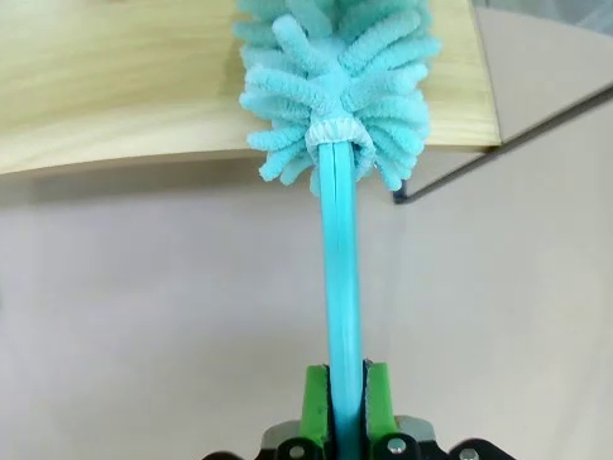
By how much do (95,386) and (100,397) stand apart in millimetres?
10

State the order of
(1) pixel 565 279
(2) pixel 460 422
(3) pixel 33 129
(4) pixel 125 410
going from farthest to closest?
(1) pixel 565 279 → (2) pixel 460 422 → (4) pixel 125 410 → (3) pixel 33 129

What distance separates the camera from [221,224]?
1.171 ft

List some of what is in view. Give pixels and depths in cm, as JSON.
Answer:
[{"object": "fluffy teal duster", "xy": [335, 63], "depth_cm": 14.0}]

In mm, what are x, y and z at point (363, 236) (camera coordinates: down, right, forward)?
(5, 46, 371)

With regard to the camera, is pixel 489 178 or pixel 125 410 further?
pixel 489 178

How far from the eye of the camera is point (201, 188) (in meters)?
0.358

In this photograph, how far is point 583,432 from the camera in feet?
1.272

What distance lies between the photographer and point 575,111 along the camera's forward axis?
154 mm

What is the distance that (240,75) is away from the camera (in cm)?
20.4

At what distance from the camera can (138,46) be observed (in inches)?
7.81

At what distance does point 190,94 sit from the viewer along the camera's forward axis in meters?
0.199

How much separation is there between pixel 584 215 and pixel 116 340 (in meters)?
0.451

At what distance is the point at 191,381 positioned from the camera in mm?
341

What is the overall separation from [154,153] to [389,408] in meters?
0.143

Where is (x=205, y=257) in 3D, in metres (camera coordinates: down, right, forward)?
(0.021, -0.079, 0.352)

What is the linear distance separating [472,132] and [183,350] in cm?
26.1

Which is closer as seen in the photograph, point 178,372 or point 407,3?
point 407,3
